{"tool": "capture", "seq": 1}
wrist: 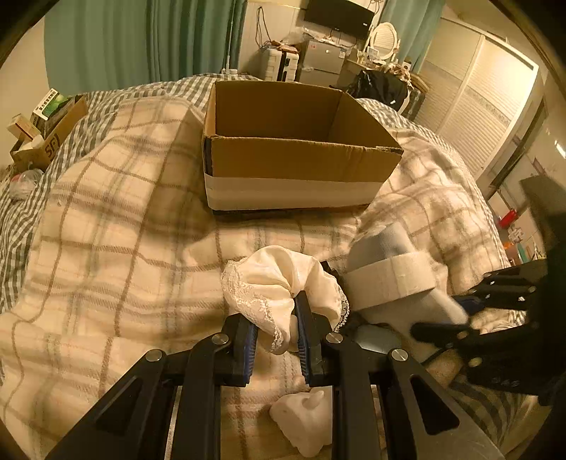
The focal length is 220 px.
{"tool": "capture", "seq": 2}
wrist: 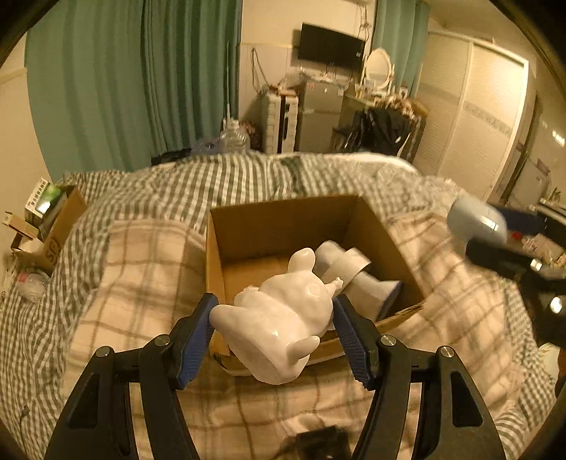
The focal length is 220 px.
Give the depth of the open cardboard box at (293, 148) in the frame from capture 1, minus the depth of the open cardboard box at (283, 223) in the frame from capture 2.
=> -12.6 cm
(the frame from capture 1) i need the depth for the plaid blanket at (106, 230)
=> 15.6 cm
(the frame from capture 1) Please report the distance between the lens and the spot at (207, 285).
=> 18.1 cm
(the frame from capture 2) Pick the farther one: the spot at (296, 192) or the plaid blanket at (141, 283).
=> the spot at (296, 192)
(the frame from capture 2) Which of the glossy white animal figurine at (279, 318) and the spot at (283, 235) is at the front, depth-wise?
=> the glossy white animal figurine at (279, 318)
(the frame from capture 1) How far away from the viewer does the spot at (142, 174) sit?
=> 19.6 cm
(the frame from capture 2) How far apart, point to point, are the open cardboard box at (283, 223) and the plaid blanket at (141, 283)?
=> 20.3 cm
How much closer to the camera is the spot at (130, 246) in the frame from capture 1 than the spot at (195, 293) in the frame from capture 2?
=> 7.7 cm
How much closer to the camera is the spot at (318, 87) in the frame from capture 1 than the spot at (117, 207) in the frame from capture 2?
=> 4.1 cm
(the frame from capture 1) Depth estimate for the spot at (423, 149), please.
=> 32.6 cm
